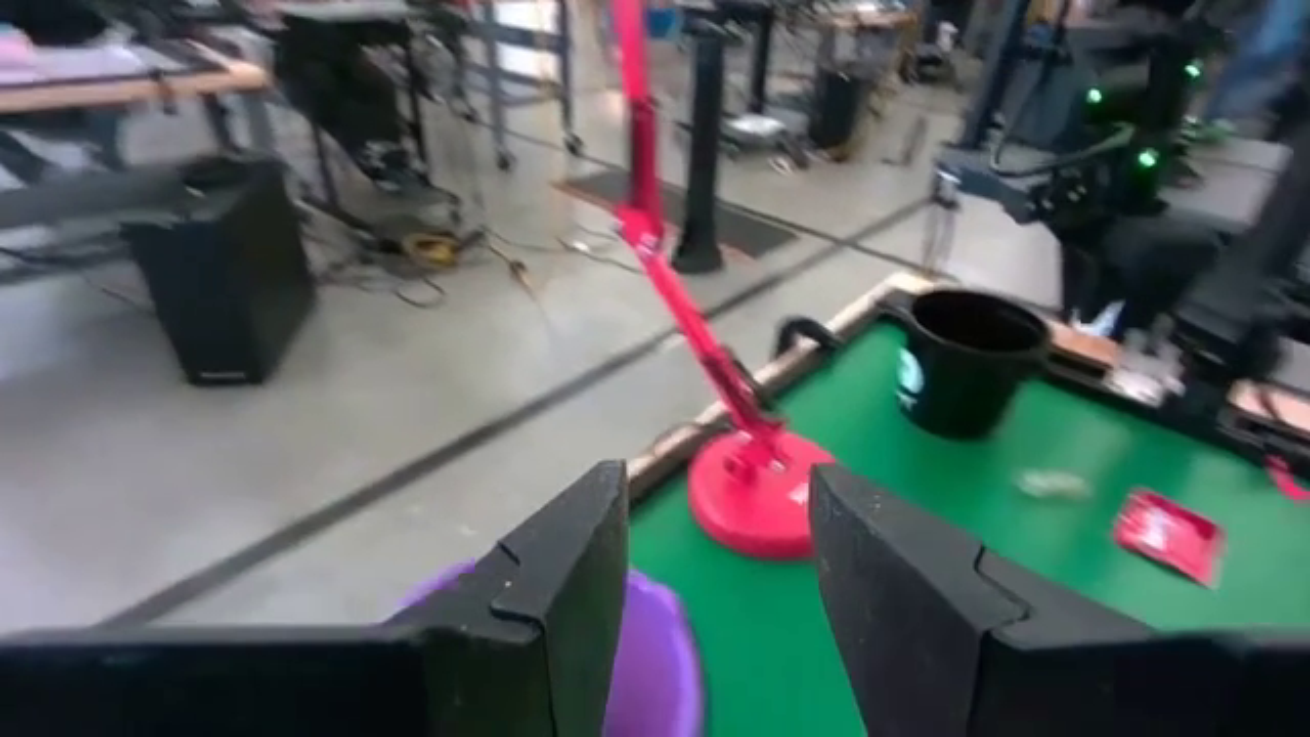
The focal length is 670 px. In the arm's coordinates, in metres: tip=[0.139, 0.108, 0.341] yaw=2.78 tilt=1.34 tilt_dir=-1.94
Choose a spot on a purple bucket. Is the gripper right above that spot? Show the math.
Purple bucket: pixel (662, 645)
Spot straight below the gripper: below the picture
Error right in the picture ≈ 0.004 m
Error up in the picture ≈ 0.132 m
Picture right, in the arm's axes = (cos(yaw), sin(yaw)) = (cos(2.78), sin(2.78)) = (-0.935, 0.354)
Picture up, in the arm's axes = (-sin(yaw), cos(yaw)) = (-0.354, -0.935)
Move = error right × picture right + error up × picture up = 0.004 × (-0.935, 0.354) + 0.132 × (-0.354, -0.935) = (-0.050, -0.122) m
New position = tip + move = (0.139, 0.108) + (-0.050, -0.122) = (0.089, -0.014) m
Distance to move = √((-0.050)² + (-0.122)²) = 0.132 m
Lined up (within 0.02 m)? 0.132 ≥ 0.02, so no
